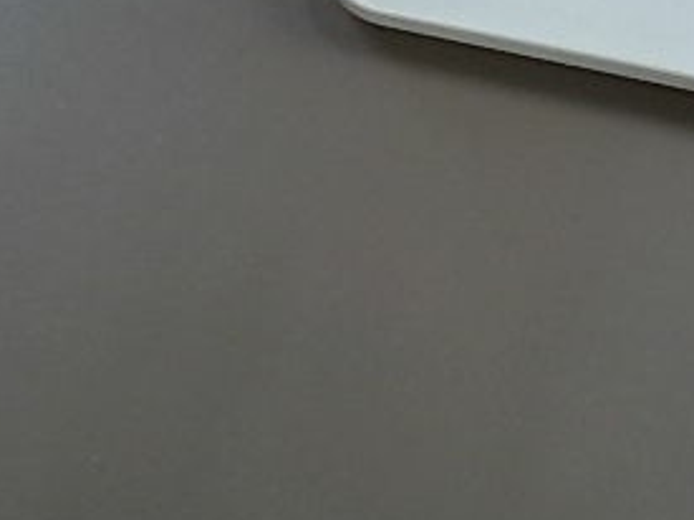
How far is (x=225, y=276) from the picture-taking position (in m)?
0.389

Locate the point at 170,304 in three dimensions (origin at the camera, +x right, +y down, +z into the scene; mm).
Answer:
(-58, 15, 386)

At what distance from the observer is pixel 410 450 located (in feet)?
1.143

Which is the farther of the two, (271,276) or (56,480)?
(271,276)

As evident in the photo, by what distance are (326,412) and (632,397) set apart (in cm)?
9.2

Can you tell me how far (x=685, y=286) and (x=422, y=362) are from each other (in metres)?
0.087

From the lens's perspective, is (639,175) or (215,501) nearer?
(215,501)

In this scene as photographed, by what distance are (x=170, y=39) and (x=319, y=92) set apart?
6.7cm

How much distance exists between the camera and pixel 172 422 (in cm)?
36.3

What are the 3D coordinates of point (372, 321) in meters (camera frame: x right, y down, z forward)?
(0.008, 0.020, 0.373)

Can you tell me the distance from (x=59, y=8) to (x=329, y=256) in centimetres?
16.6

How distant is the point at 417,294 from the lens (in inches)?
14.85

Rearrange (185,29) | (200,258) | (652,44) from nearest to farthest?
1. (200,258)
2. (652,44)
3. (185,29)

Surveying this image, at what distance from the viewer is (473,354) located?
0.363 meters

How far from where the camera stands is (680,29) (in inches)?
16.62

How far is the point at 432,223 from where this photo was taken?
391 millimetres

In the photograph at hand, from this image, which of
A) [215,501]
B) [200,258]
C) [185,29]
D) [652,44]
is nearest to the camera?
[215,501]

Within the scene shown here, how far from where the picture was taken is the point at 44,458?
1.184ft

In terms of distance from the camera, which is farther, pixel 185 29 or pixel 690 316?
pixel 185 29

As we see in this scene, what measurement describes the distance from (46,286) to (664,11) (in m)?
0.243

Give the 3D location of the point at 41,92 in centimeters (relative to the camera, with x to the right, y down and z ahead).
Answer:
(-11.6, -6.4, 44.4)

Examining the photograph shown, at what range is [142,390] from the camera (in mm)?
370

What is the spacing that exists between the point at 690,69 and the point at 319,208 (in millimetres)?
137
